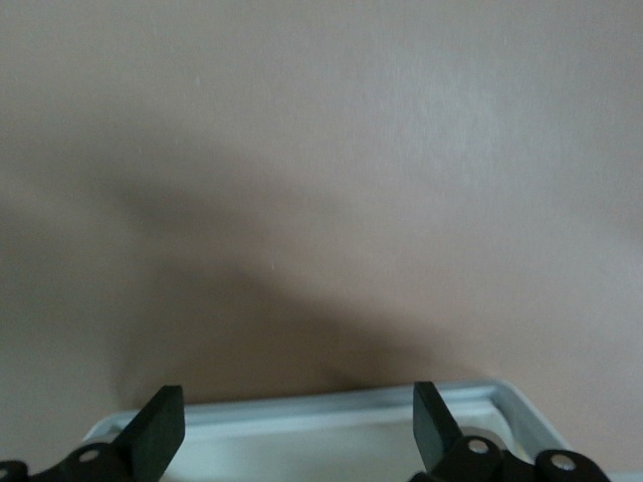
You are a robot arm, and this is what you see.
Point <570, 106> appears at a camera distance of 22.9 centimetres.
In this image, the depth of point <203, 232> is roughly 24.2 centimetres.
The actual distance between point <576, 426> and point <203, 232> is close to 30.3 centimetres.
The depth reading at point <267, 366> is 26.8 centimetres.
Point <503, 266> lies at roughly 25.4 centimetres from the camera.
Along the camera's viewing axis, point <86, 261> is 24.5 centimetres out.
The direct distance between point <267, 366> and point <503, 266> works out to 17.2 centimetres.
